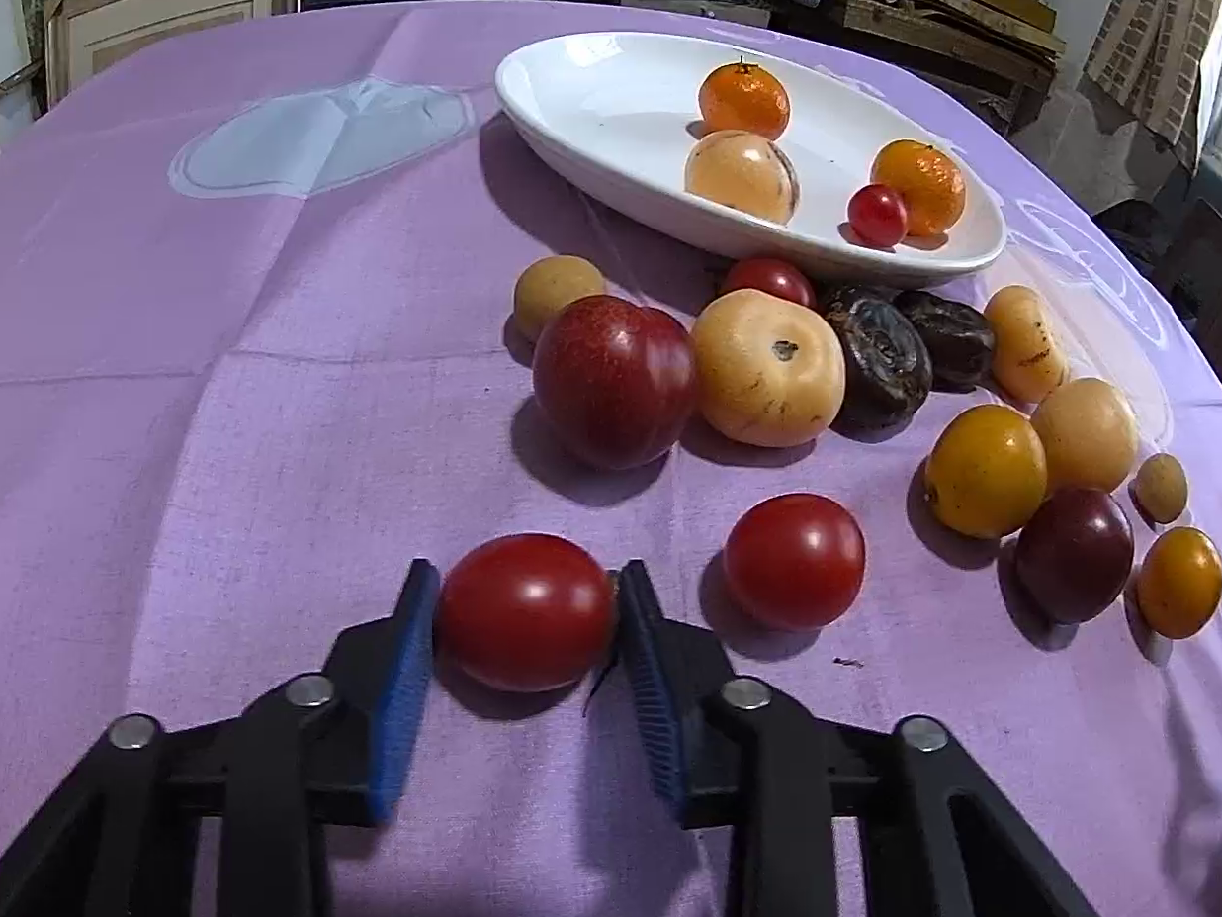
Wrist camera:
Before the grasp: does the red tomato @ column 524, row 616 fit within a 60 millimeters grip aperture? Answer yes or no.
Yes
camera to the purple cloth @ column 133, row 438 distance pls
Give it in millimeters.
Somewhere near 152 millimeters.
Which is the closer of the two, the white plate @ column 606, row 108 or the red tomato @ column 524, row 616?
The red tomato is the nearer one.
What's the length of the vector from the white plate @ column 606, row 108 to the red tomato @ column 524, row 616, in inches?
It comes to 11.1 inches.
